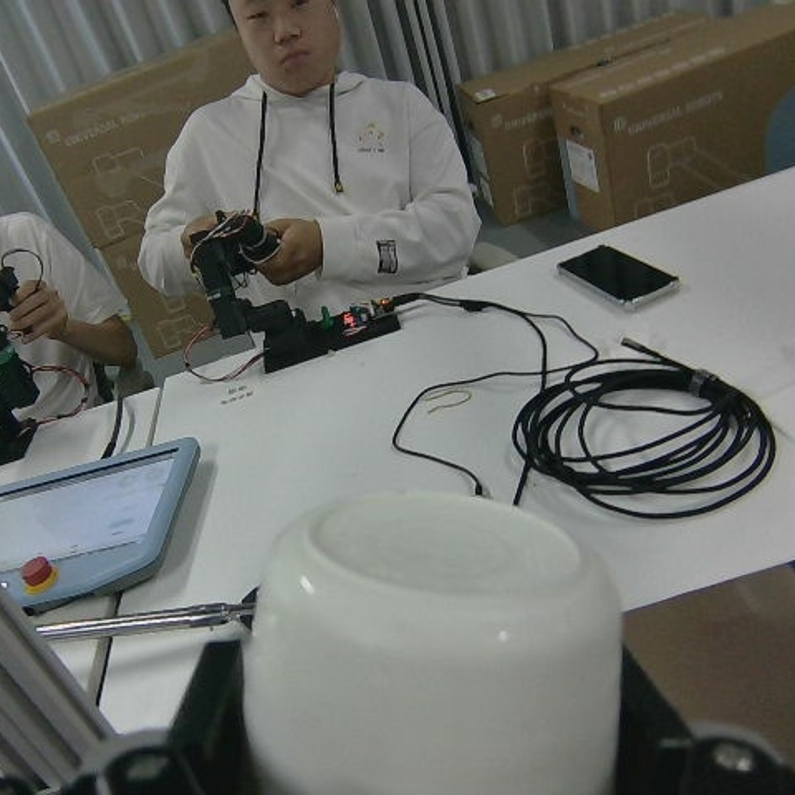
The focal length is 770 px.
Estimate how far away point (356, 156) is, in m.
1.330
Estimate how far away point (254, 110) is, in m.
1.360
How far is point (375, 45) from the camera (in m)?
2.947
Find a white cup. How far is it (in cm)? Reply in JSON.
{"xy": [434, 646], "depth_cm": 10.9}
